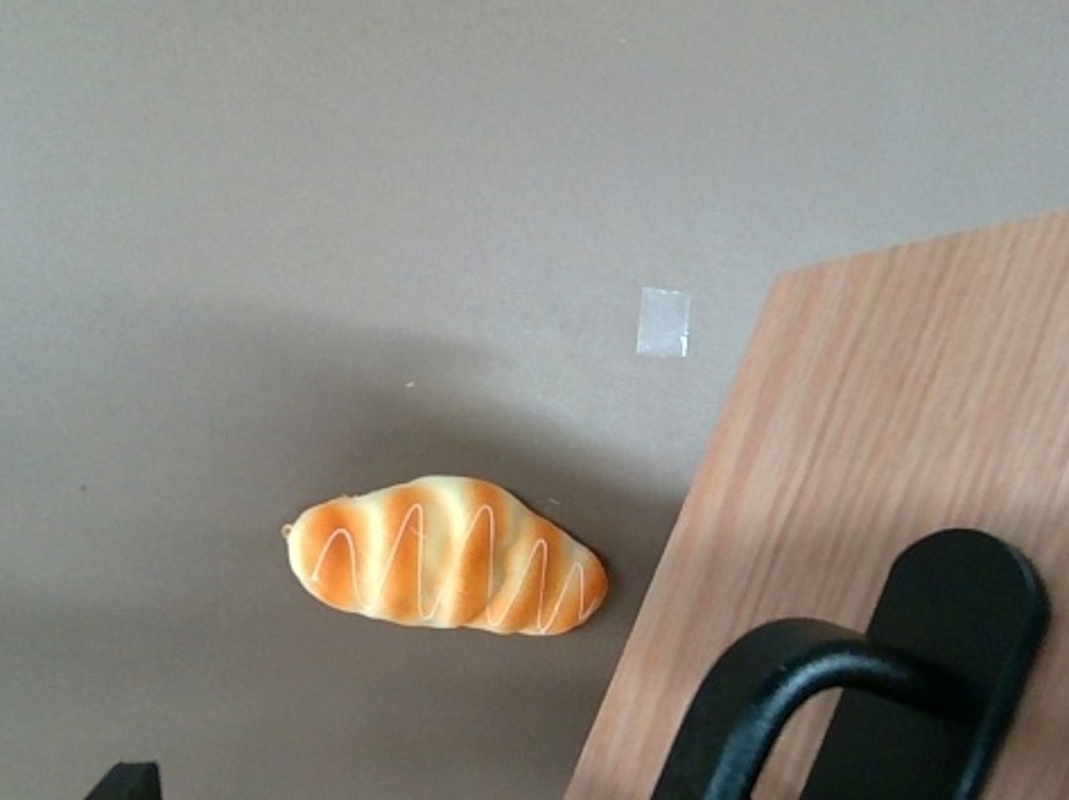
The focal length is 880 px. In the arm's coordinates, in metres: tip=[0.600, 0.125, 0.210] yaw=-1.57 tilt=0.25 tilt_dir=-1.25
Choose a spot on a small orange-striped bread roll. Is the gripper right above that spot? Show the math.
Small orange-striped bread roll: at (435, 550)
Going straight down, the gripper lands at: (334, 550)
Gap right in the picture ≈ 0.039 m
Gap up in the picture ≈ -0.002 m
Picture right, in the arm's axes = (cos(yaw), sin(yaw)) = (cos(-1.57), sin(-1.57)) = (0.001, -1.000)
Picture up, in the arm's axes = (-sin(yaw), cos(yaw)) = (1.000, 0.001)
Move = gap right · picture right + gap up · picture up = 0.039 · (0.001, -1.000) + (-0.002) · (1.000, 0.001) = (-0.002, -0.039) m
Goal = tip + move = (0.600, 0.125) + (-0.002, -0.039) = (0.598, 0.086) m
Distance to move = √((-0.002)² + (-0.039)²) = 0.039 m
Lined up (within 0.02 m)? 0.039 ≥ 0.02, so no
